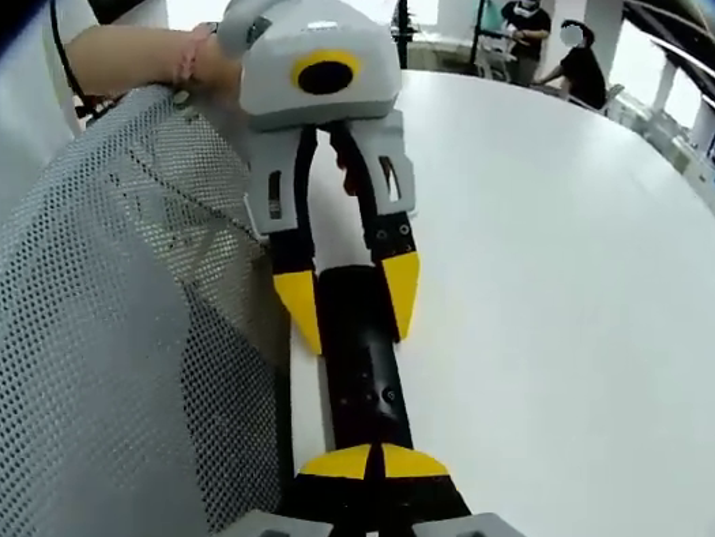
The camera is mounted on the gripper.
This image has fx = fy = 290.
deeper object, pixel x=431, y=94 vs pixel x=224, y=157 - pixel x=431, y=94
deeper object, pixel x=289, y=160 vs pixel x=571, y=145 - pixel x=571, y=145
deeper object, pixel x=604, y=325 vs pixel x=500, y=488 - pixel x=604, y=325
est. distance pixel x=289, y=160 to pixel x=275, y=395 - 13.1cm
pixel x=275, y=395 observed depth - 15.1cm
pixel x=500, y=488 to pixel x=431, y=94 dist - 57.9cm
